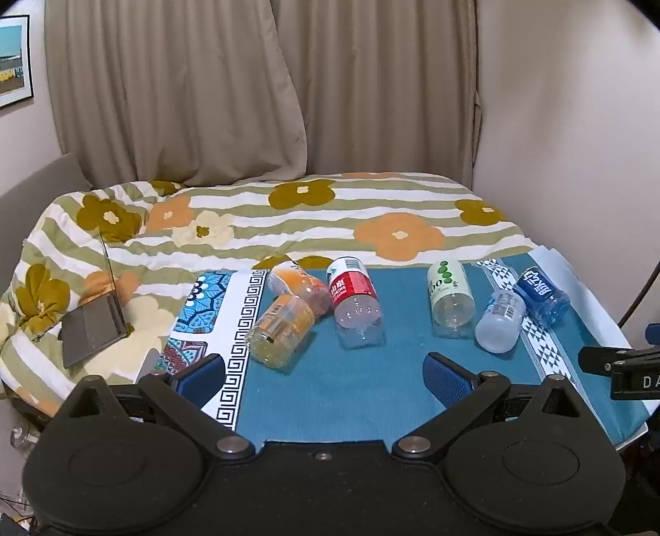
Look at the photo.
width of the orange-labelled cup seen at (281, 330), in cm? 5.7 cm
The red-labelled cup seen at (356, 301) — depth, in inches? 15.1 in
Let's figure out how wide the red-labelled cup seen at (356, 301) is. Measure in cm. 5.8 cm
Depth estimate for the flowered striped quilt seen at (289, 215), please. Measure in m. 1.085 m
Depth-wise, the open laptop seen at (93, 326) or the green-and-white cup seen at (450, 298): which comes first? the green-and-white cup
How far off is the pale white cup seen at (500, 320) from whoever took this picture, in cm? 34.1 cm
